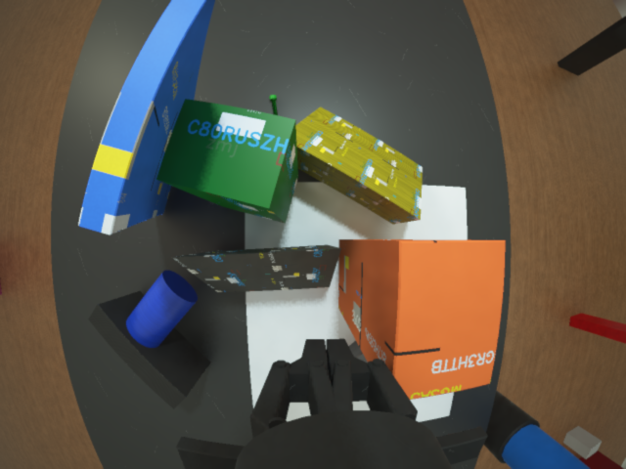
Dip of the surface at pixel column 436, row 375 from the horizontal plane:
0 degrees
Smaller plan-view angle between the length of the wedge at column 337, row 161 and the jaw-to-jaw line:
29 degrees
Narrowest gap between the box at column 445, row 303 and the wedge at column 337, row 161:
1.7 centimeters
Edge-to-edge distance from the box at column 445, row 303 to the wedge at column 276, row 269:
1.0 centimeters
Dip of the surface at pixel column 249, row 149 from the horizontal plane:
0 degrees
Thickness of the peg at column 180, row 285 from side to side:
4.1 centimeters
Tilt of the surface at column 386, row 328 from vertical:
0 degrees
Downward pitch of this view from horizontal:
88 degrees
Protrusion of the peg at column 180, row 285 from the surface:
6.7 centimeters
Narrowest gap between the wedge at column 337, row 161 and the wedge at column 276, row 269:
5.5 centimeters
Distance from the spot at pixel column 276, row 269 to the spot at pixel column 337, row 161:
10.2 centimeters
